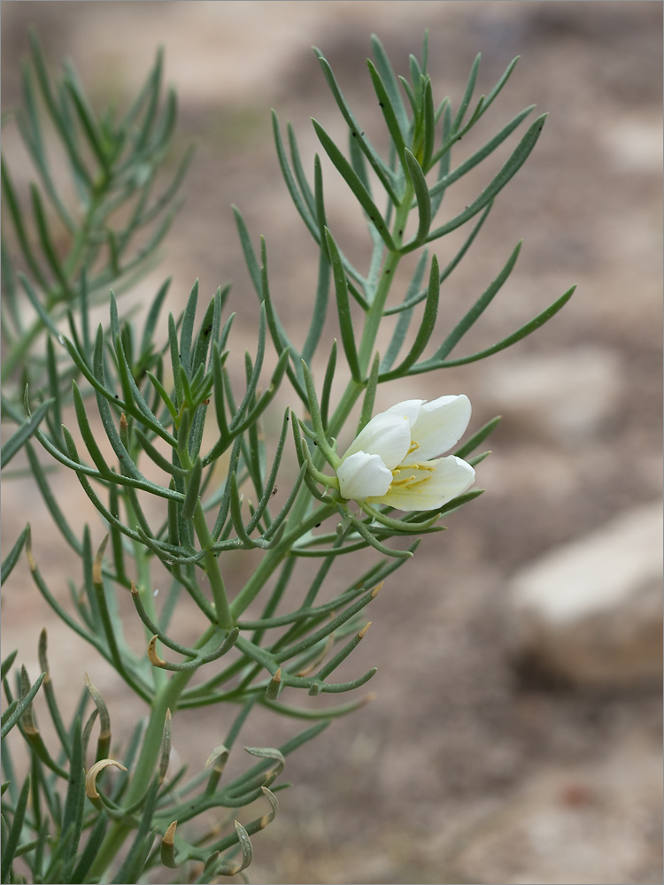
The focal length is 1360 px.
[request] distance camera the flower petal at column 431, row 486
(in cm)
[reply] 17.2 cm
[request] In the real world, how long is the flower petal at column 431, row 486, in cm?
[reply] 1.4 cm
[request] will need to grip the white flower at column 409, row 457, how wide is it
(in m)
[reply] 0.019 m
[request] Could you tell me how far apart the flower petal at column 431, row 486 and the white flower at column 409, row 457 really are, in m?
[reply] 0.005 m
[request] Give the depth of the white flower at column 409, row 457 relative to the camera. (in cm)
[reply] 17.4 cm
